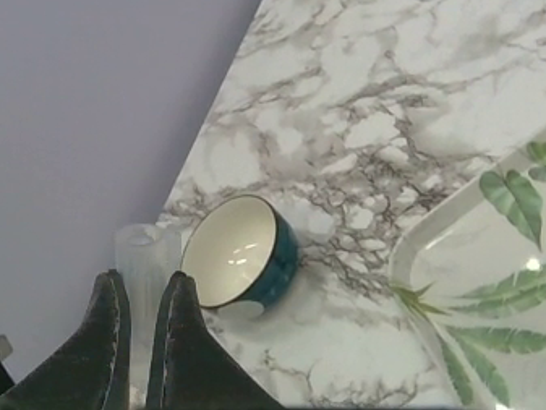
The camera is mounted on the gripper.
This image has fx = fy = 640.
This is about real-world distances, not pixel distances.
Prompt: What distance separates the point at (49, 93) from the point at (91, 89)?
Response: Straight line: 55 mm.

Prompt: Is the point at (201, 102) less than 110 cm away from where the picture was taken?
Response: yes

